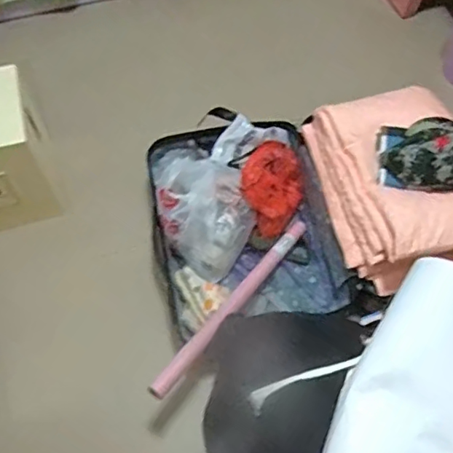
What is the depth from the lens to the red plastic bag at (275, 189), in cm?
136.3
